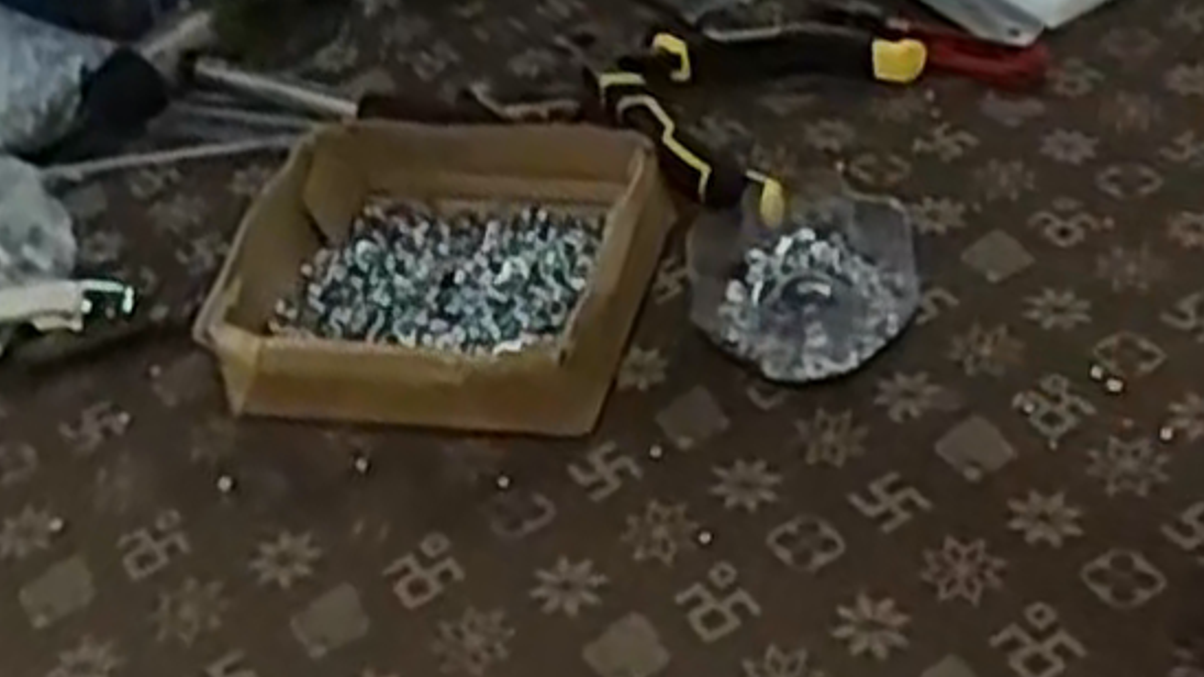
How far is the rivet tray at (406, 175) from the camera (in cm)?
58.6
